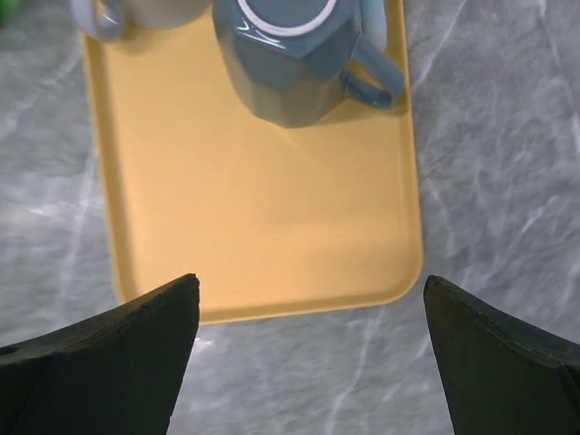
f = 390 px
The blue-grey mug at <290, 50> lies to the gripper's left.
In the photo, the yellow tray at <290, 220> is found to the left of the gripper.
The approach-axis offset between the TCP and the blue-grey mug at <290, 50> is 9.9 cm.
The approach-axis offset between the TCP and the yellow tray at <290, 220> is 11.3 cm.
